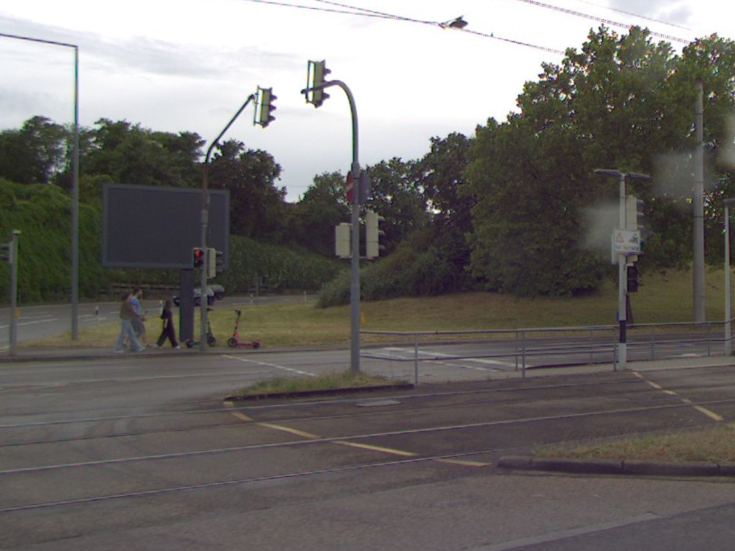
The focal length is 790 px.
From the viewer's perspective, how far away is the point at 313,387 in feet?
42.1

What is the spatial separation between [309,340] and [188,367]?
945 cm

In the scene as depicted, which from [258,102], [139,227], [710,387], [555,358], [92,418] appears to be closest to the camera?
[92,418]

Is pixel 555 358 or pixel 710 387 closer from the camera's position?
pixel 710 387

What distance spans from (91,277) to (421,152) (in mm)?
32871

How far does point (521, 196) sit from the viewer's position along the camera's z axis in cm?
3927

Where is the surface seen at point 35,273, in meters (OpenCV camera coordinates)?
(-27.95, -0.15, 71.61)

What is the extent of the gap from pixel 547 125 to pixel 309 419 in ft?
105

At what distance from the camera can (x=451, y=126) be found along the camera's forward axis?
74.4 metres

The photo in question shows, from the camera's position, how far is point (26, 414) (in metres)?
10.5

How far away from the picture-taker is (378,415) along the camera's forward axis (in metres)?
9.63

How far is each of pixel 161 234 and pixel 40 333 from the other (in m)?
5.16

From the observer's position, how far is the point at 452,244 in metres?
60.9

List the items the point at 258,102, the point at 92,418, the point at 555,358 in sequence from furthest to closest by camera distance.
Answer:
1. the point at 258,102
2. the point at 555,358
3. the point at 92,418

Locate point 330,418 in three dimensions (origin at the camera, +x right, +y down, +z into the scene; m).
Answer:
(-0.40, 1.58, 9.21)

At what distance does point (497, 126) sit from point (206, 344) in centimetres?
2204

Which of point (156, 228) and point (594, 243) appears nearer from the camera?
point (156, 228)

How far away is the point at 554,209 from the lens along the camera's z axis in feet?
131

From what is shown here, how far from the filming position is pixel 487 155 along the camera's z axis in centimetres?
4122

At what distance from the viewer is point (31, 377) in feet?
51.7

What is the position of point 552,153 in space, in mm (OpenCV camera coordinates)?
(9569, -6048, 40063)

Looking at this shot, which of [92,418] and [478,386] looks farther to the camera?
[478,386]

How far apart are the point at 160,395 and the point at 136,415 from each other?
6.00 feet
